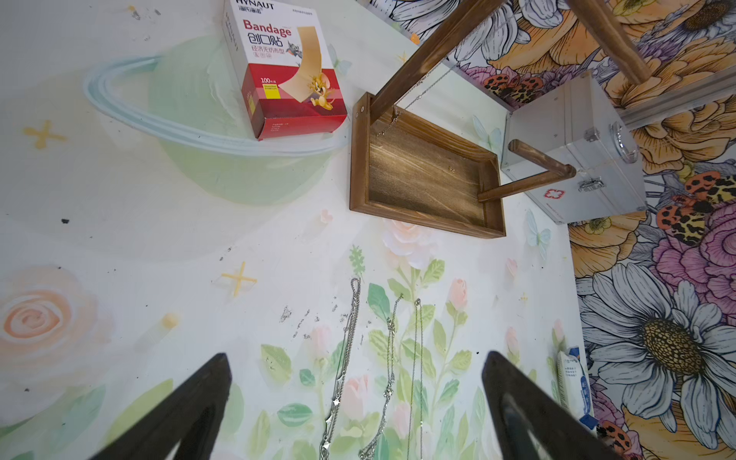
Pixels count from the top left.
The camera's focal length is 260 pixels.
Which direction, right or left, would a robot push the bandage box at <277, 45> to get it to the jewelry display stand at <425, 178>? right
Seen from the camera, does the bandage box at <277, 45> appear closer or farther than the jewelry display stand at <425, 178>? closer
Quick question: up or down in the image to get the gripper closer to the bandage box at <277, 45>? up
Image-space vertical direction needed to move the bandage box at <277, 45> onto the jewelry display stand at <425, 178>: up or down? down
